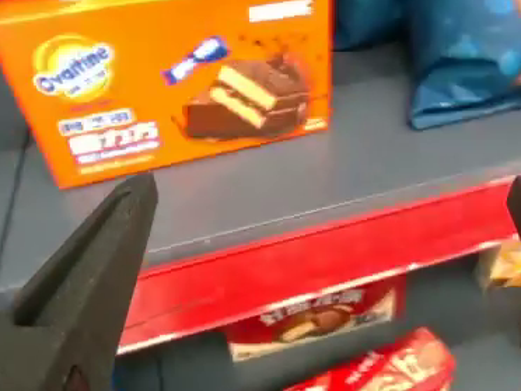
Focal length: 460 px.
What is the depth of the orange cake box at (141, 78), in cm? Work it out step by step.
Actual span: about 17.9 cm
Opposite edges: (14, 95), (329, 54)
Apparent span = sqrt((329 - 14)^2 + (95 - 54)^2) = 318 px
Depth = focal length * actual span / apparent span = 460 * 17.9 / 318 = 25.9 cm
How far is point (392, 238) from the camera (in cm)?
27.0
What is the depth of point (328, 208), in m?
0.264
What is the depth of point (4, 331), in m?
0.073
